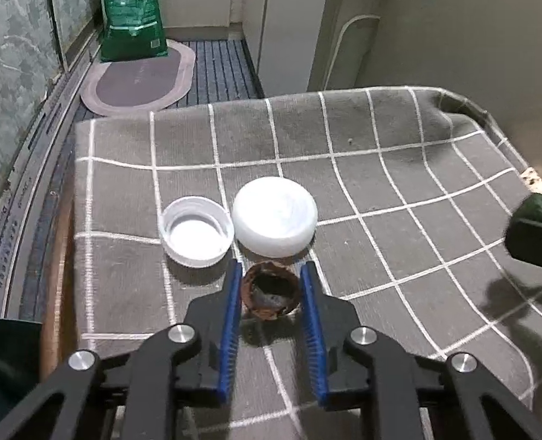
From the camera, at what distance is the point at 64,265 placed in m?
0.118

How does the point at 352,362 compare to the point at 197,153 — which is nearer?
the point at 352,362

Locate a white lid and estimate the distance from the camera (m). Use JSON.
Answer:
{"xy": [275, 216], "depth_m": 0.149}

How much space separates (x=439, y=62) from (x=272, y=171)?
0.270 metres

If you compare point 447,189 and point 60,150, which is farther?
point 60,150

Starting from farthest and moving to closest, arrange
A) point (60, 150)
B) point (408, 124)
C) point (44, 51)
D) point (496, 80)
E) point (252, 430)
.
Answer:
point (60, 150), point (44, 51), point (496, 80), point (408, 124), point (252, 430)

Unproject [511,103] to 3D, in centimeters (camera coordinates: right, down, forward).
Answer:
(20.9, -9.5, 22.2)

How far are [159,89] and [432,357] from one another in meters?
1.079

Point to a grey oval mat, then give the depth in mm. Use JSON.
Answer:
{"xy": [137, 86], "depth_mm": 983}

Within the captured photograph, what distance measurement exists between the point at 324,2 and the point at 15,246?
725 mm

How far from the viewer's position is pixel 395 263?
0.154 meters

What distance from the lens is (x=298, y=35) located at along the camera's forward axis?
56.6cm

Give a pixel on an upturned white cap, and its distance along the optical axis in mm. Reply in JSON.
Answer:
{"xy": [196, 229], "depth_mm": 145}

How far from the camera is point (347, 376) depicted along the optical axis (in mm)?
72

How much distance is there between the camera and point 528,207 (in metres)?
0.117

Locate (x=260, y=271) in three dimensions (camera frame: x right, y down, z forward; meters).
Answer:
(-0.004, 0.019, 0.123)

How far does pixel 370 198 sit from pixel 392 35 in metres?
0.338

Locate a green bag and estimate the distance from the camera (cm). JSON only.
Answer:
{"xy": [134, 7], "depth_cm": 96.3}

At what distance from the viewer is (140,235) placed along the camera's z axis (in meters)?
0.135

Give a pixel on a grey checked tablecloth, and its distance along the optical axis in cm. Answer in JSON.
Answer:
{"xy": [383, 174], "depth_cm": 19.0}

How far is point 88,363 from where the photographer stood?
67 millimetres

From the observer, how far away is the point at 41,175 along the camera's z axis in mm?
666
